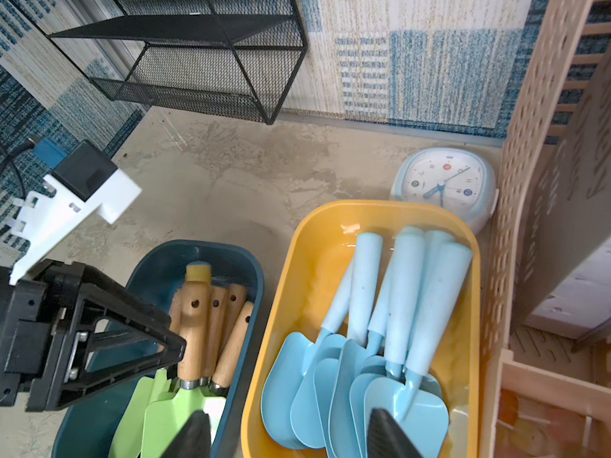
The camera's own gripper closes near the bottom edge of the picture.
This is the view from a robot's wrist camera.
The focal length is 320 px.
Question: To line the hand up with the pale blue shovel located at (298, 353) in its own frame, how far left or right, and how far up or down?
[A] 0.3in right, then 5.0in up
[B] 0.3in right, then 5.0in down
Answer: B

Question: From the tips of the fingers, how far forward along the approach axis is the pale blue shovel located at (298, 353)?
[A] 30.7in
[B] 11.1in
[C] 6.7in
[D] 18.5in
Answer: C

